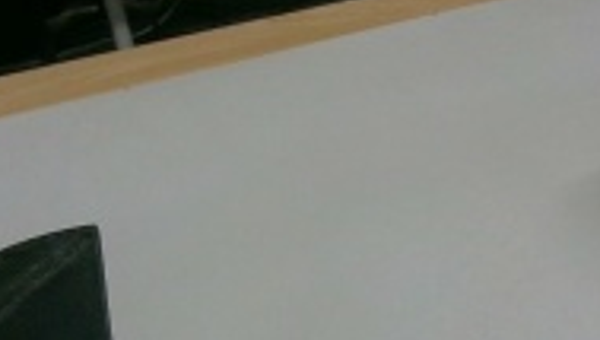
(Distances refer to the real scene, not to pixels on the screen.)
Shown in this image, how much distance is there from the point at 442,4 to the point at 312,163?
0.249m

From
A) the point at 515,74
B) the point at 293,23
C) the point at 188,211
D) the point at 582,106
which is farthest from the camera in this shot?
the point at 293,23

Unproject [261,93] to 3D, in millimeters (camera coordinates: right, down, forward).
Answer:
(-19, -40, 379)

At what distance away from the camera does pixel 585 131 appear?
0.324 meters

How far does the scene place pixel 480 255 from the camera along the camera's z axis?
0.846 feet

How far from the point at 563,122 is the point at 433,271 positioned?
0.421 ft

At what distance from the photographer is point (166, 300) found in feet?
0.834

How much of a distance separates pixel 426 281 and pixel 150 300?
10.1 cm

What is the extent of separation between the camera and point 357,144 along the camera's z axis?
1.083 ft

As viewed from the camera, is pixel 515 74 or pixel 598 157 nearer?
pixel 598 157

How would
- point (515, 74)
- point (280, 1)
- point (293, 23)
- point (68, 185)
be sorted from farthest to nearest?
point (280, 1), point (293, 23), point (515, 74), point (68, 185)

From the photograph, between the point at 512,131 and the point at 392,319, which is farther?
the point at 512,131

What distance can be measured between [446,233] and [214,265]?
0.300ft

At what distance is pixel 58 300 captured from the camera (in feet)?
0.256

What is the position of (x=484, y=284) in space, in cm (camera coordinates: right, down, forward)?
(6.8, 4.2, 24.5)

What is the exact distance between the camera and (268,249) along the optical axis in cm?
27.3

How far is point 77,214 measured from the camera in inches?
11.89

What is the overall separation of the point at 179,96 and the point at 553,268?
221mm

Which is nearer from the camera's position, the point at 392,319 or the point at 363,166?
the point at 392,319

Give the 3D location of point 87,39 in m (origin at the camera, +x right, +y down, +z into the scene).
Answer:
(-0.566, -0.347, 1.978)

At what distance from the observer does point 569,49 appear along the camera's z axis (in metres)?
0.400

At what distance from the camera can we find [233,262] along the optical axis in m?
0.267

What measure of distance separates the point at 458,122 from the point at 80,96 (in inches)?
8.74
